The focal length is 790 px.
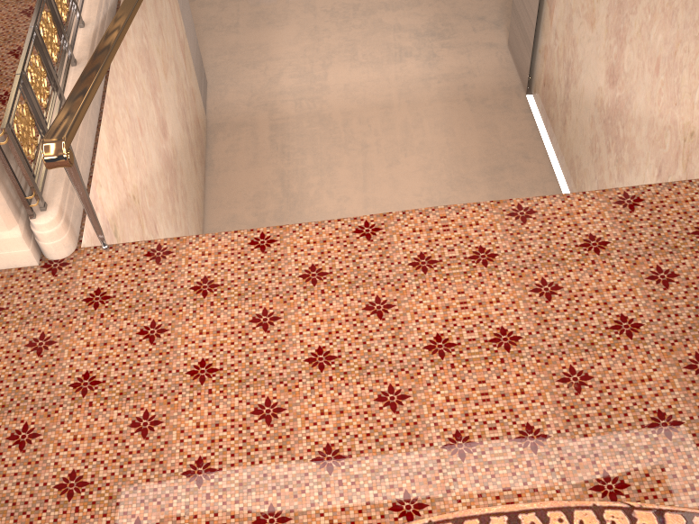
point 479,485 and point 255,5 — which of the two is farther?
point 255,5

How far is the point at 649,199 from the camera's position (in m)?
4.33

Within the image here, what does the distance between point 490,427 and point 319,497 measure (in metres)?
0.81

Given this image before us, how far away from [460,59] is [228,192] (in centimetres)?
360

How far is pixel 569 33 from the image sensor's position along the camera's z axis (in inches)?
328

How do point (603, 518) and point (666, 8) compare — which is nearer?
point (603, 518)

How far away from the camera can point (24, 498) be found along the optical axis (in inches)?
131

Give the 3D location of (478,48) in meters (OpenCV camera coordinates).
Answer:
(1.66, -2.74, 10.67)

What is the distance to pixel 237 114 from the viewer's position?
1006 cm

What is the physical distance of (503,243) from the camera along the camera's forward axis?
418 cm

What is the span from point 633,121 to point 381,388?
14.1 ft

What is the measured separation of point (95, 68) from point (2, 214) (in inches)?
41.1

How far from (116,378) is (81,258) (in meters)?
0.88

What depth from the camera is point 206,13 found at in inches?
461

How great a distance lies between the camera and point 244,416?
11.6ft

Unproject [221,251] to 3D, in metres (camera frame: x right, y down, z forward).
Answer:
(-0.69, -0.05, 4.26)

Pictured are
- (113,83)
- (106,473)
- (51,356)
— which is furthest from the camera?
(113,83)

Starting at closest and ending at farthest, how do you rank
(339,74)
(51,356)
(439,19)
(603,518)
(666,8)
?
(603,518), (51,356), (666,8), (339,74), (439,19)

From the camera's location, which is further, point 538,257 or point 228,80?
point 228,80

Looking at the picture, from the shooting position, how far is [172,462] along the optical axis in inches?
134

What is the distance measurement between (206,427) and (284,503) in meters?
0.54

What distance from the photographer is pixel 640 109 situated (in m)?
6.68

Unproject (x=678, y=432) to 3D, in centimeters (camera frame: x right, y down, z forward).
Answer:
(140, 72, 337)
